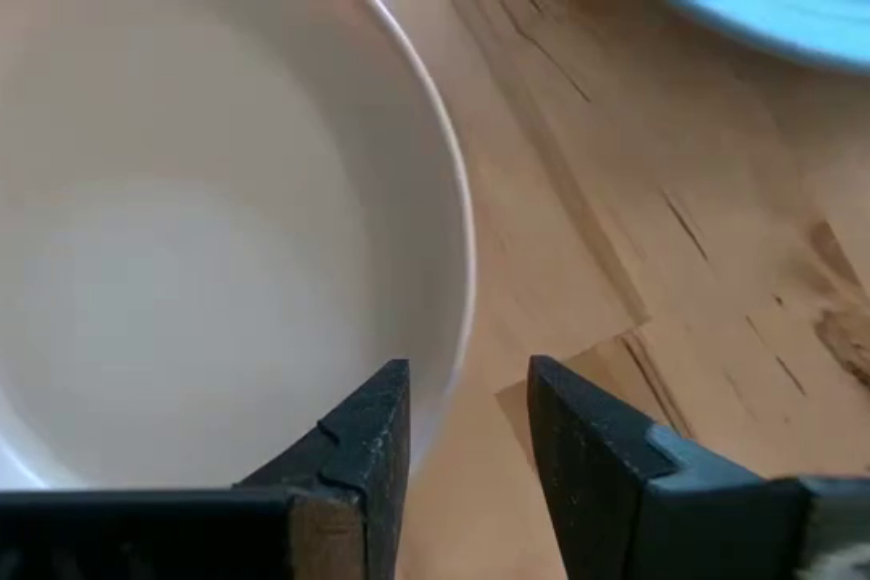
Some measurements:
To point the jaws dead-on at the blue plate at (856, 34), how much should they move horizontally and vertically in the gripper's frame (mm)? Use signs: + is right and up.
69, 66
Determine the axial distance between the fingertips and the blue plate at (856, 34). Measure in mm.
9
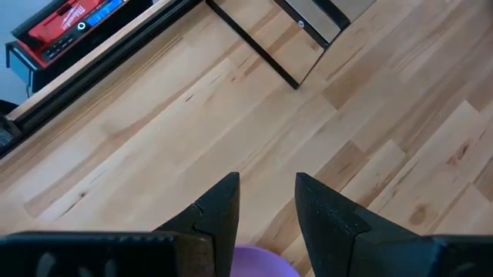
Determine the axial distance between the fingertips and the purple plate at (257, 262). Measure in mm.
163
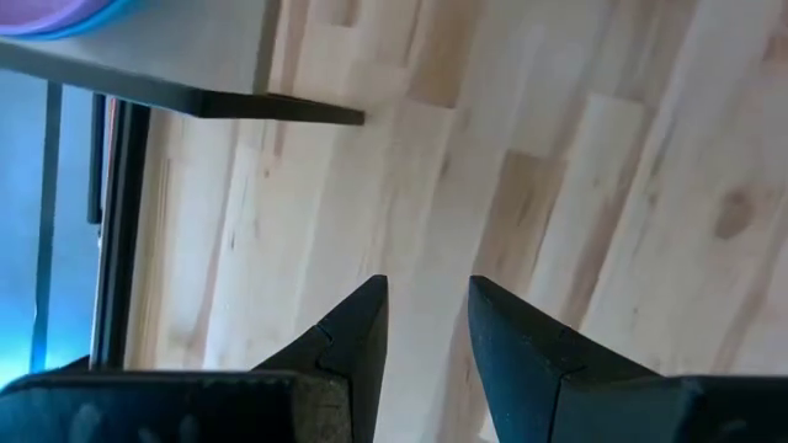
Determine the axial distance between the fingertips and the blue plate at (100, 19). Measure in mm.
82
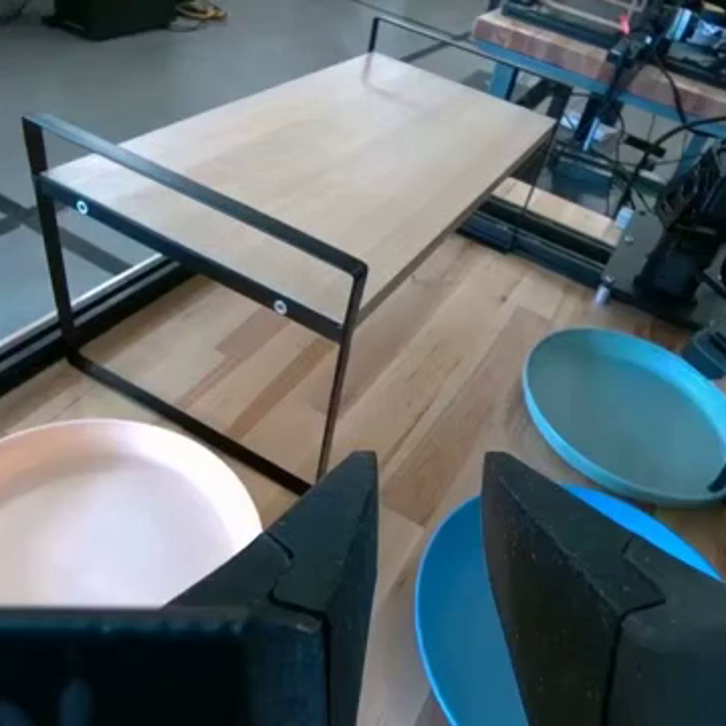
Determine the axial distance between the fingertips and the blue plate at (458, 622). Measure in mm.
192
